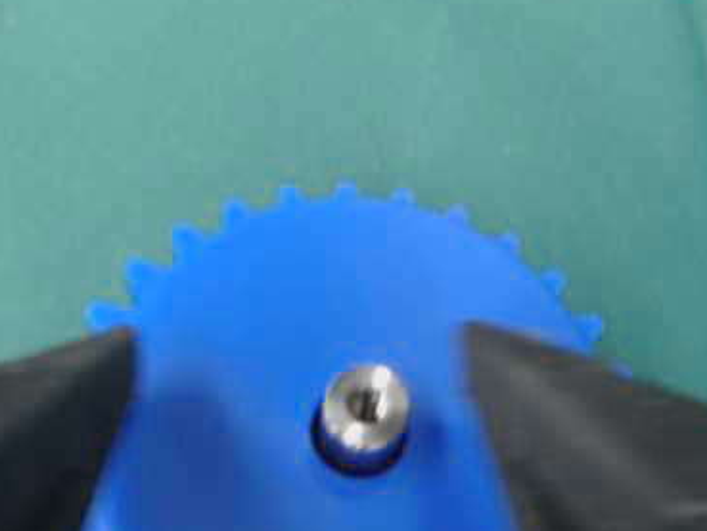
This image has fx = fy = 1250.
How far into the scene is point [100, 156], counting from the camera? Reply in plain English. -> The estimated depth of point [100, 156] from the camera is 7.3 inches.
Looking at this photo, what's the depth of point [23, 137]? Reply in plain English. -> From where the picture was taken, point [23, 137] is about 7.3 inches away.
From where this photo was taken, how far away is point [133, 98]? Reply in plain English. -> In camera coordinates, point [133, 98] has a depth of 7.4 inches.
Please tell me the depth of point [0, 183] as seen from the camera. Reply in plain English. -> The distance from the camera to point [0, 183] is 7.1 inches.
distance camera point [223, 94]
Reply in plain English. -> Seen from the camera, point [223, 94] lies at a depth of 7.5 inches.
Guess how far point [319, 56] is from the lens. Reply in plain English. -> The camera sees point [319, 56] at a depth of 7.7 inches.
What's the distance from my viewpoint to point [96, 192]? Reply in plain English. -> From the lens, point [96, 192] is about 7.1 inches away.
